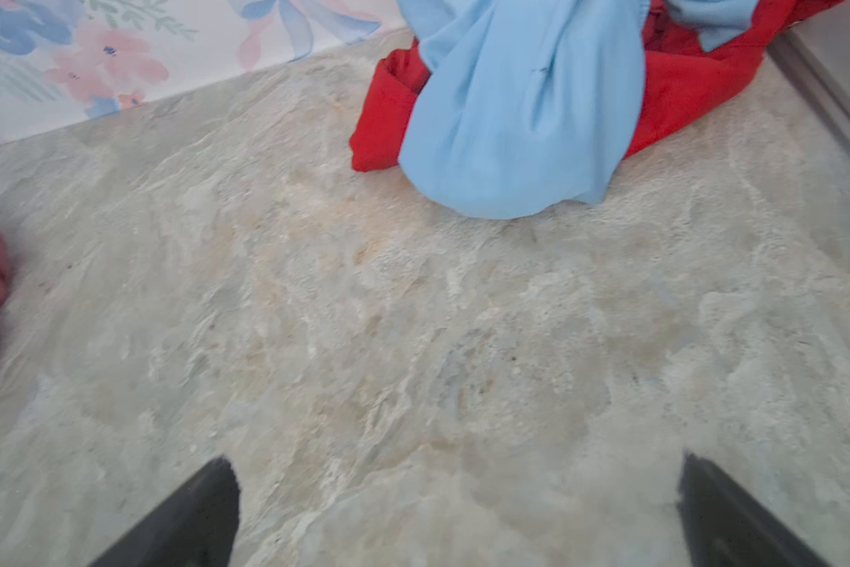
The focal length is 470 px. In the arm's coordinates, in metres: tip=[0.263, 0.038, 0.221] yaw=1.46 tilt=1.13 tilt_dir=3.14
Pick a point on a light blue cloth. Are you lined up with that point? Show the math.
Light blue cloth: pixel (524, 2)
Where the gripper would land if lowered vertically: (546, 551)
Gap right in the image ≈ 0.028 m, after correcting for the viewing angle (in raw pixels, the point is left of the landing spot)
Gap up in the image ≈ 0.329 m
Image right, in the arm's axes = (cos(yaw), sin(yaw)) = (cos(1.46), sin(1.46)) = (0.111, 0.994)
Image up, in the arm's axes = (-sin(yaw), cos(yaw)) = (-0.994, 0.111)
Move = gap right · image right + gap up · image up = 0.028 · (0.111, 0.994) + 0.329 · (-0.994, 0.111) = (-0.324, 0.064) m
New position = tip + move = (0.263, 0.038) + (-0.324, 0.064) = (-0.061, 0.102) m
Length of the move = √((-0.324)² + 0.064²) = 0.330 m
Lined up (within 0.02 m)? 0.330 ≥ 0.02, so no
